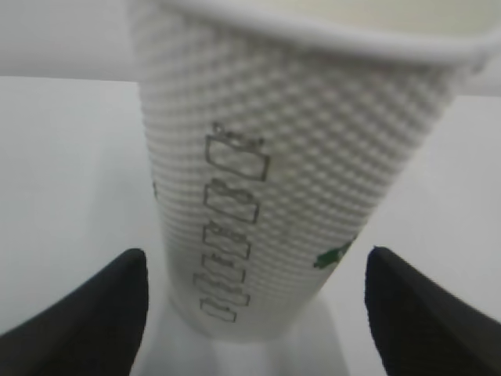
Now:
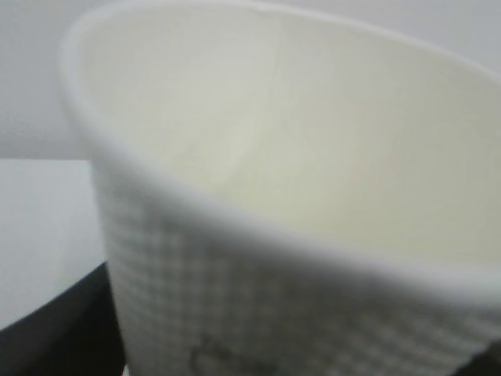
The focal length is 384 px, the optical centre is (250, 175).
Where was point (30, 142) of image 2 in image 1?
[71, 68]
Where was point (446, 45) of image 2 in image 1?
out of view
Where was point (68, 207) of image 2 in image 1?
[110, 119]
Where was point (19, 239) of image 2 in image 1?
[73, 141]
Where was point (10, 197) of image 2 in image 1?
[61, 110]
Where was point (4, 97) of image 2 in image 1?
[48, 23]
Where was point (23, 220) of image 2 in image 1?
[74, 127]
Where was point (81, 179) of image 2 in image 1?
[119, 98]
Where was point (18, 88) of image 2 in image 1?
[60, 14]
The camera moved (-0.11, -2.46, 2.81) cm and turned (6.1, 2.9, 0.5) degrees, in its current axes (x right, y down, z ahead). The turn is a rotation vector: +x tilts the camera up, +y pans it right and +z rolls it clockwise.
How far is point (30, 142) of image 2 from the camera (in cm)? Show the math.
Same point in image 1: (71, 68)
Lens distortion: small
Without the rotation = (71, 68) rotated by (-6.1, -2.9, -0.5) degrees = (51, 110)
Disparity in y = 110 - 142 = -32 px
Pixels from centre = 110 - 175 = -65 px
Depth = (focal length · move down - pixels from centre · move ahead) / disparity = (384 · (-2.46) - (-65) · 2.81) / (-32) = (-944.64 - (-182.65)) / (-32) = -761.99 / (-32) = 23.8 cm
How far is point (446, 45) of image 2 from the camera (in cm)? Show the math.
Same point in image 1: out of view, so can't triangulate
Depth ≈ 26.2 cm
